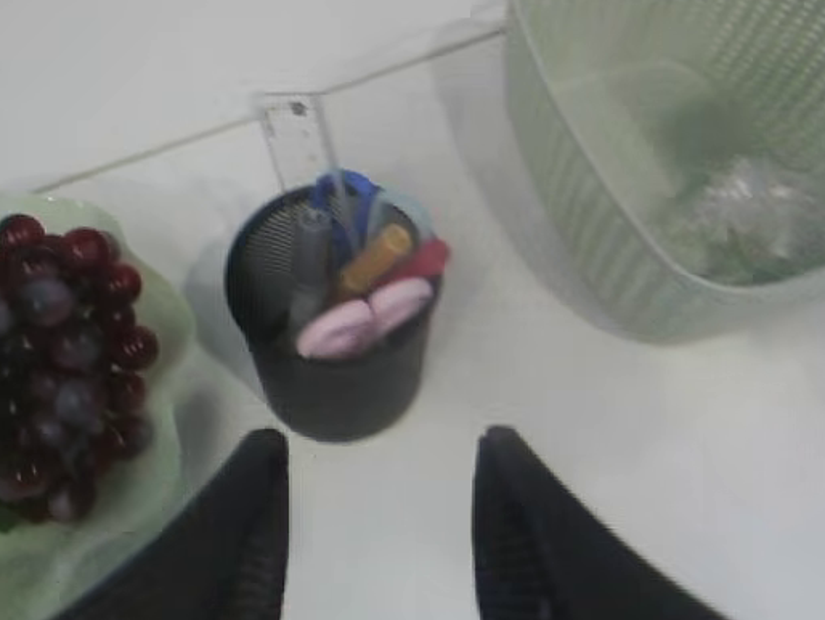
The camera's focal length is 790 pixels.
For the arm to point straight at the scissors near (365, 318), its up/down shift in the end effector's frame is 4 cm down.
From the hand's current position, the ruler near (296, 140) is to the left.
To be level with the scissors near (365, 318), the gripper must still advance 14 cm.
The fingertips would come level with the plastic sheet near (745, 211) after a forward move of 27 cm.
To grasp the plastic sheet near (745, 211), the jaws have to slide right.
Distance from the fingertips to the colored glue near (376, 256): 17 cm.
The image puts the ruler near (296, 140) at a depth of 46 cm.
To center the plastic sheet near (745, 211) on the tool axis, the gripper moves 18 cm right and 4 cm down.
